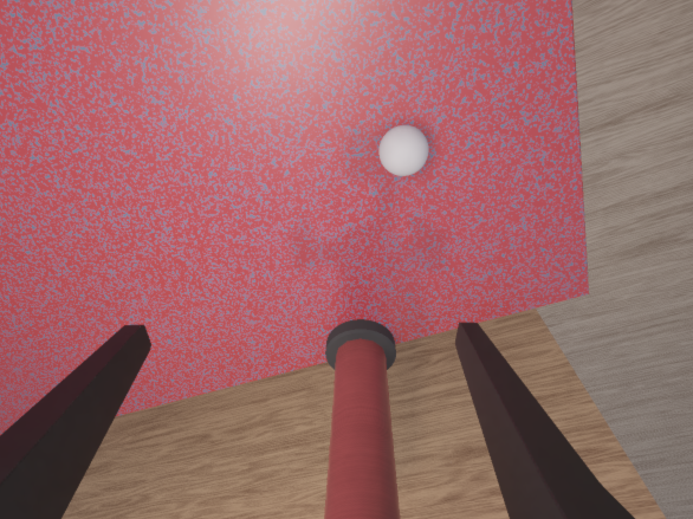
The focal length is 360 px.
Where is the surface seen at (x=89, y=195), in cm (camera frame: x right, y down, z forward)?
(-26.1, -6.5, 36.9)

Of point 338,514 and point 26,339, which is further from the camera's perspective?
point 26,339

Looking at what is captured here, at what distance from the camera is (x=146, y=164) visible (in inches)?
13.77

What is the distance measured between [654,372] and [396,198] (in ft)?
7.205

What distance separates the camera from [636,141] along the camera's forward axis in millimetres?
1203

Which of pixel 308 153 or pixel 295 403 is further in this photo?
pixel 295 403

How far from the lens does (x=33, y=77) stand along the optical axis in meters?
0.309

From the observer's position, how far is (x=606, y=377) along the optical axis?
1.857 metres

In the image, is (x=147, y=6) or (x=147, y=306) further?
(x=147, y=306)

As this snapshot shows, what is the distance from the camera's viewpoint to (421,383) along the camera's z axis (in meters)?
0.724

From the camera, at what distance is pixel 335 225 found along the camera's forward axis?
0.381 m

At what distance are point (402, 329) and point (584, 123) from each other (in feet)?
3.753

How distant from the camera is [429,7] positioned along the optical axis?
27.4 centimetres

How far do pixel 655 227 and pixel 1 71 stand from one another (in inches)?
71.97

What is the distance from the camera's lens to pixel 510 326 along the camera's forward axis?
2.461ft

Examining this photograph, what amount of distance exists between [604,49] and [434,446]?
121.0 cm

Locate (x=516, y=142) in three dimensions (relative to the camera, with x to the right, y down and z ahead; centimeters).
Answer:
(15.5, -10.7, 32.8)
